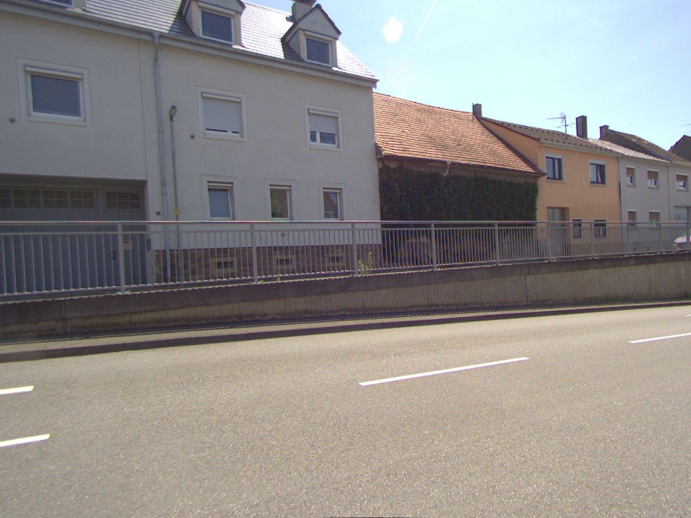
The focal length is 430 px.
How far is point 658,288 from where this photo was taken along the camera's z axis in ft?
56.3

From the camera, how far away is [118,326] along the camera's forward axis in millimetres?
8117

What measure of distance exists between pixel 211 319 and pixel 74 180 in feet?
28.0

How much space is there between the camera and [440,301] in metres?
11.7

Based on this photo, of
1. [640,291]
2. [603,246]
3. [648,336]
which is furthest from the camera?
[640,291]

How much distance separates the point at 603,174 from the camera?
90.2 feet

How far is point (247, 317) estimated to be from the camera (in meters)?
9.18

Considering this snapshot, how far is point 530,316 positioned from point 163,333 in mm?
8956

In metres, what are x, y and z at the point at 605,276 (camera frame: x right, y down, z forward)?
(9.82, 0.64, 15.40)

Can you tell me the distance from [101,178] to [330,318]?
29.3 feet

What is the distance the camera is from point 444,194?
1988cm

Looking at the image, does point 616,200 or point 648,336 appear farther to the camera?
point 616,200

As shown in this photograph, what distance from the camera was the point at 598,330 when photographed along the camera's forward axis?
8806 millimetres

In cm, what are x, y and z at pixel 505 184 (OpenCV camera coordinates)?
(851, -378, 2209)

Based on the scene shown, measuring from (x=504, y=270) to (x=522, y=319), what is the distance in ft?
7.93

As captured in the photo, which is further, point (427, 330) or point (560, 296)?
point (560, 296)

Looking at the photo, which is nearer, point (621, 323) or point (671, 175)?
point (621, 323)

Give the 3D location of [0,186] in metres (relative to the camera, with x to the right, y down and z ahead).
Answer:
(-10.22, -2.06, 13.39)

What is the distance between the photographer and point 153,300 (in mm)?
8300

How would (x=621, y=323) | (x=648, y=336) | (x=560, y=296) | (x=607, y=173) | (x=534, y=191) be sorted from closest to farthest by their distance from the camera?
(x=648, y=336) → (x=621, y=323) → (x=560, y=296) → (x=534, y=191) → (x=607, y=173)

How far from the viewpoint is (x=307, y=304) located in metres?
9.85

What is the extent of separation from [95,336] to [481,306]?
9.48 meters

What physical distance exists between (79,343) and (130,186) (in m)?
9.33
